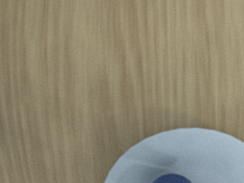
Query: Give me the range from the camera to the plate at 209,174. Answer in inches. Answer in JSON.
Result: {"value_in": 6.8}
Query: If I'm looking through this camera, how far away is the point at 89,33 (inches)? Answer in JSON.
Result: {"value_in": 7.7}
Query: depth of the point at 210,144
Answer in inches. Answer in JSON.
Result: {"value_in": 6.4}
